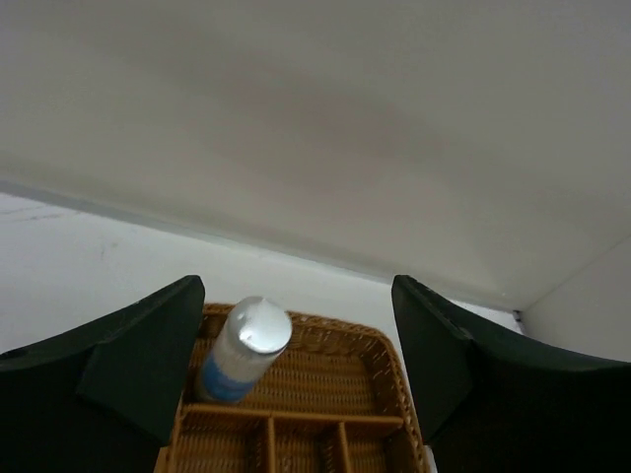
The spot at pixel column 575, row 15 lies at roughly 423 millimeters from the camera.
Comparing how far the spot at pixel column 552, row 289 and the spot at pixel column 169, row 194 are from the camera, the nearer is the spot at pixel column 169, row 194.
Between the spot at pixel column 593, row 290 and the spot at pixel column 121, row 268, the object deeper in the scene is the spot at pixel column 593, row 290.
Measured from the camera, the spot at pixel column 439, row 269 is 750 millimeters away.
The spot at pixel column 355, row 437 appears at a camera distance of 461 millimeters.
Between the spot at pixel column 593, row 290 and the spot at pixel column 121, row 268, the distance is 854 millimeters.
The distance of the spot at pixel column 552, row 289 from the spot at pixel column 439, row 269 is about 291 millimeters.
